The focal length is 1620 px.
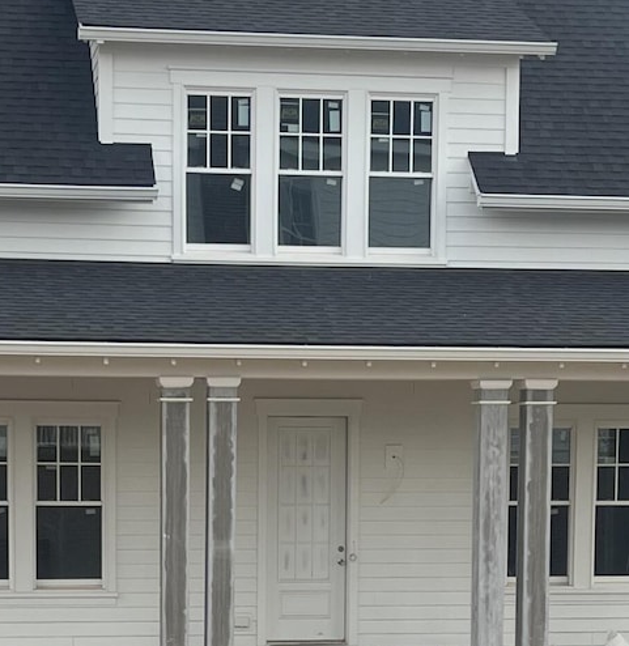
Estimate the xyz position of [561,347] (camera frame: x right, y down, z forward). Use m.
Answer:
(2.14, 0.21, 14.01)

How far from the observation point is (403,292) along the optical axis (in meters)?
15.2

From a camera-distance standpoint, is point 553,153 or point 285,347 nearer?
point 285,347

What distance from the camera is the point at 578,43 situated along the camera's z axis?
57.1ft

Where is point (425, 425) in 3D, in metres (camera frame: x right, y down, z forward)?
(1.09, 1.01, 16.02)

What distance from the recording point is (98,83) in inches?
618

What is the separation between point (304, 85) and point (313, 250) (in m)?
1.60

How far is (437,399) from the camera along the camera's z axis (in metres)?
16.0

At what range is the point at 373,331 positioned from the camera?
1403 centimetres

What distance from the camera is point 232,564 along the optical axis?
550 inches

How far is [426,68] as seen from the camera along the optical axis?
1591cm

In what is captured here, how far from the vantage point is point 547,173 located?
1591cm

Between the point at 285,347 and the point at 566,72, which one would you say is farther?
the point at 566,72

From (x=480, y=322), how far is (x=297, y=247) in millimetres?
2226

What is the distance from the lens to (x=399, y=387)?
15.9 metres

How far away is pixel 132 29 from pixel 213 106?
44.5 inches

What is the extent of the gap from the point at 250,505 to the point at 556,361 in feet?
11.7

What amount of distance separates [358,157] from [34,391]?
12.5 ft

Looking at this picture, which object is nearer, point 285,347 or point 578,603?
point 285,347

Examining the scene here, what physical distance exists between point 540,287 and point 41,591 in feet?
18.1

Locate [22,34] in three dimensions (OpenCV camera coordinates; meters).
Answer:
(-2.97, -2.94, 16.51)
